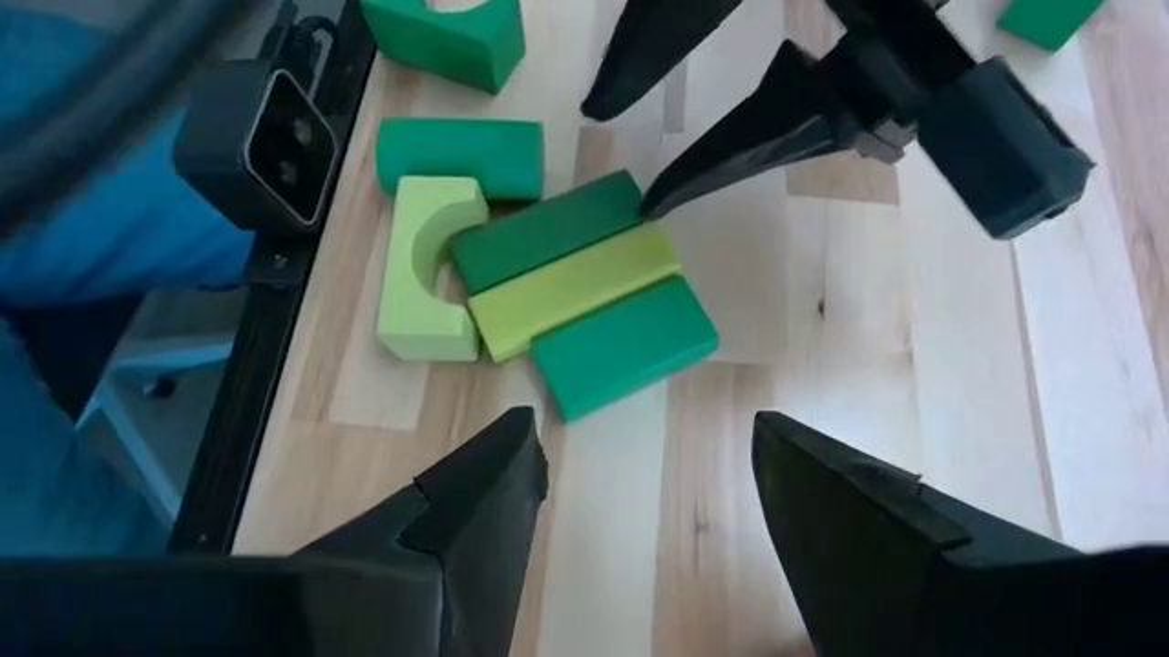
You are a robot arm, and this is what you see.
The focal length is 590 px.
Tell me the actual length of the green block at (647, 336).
around 61 mm

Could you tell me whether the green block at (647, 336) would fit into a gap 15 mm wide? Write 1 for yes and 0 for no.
0

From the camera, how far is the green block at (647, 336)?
around 206 mm

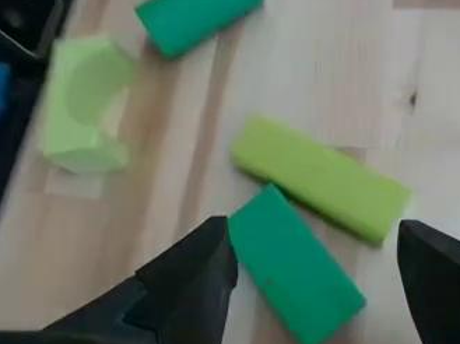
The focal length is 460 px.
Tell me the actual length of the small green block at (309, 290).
around 59 mm

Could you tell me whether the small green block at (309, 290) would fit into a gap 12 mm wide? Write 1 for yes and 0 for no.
0

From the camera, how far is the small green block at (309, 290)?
around 170 mm

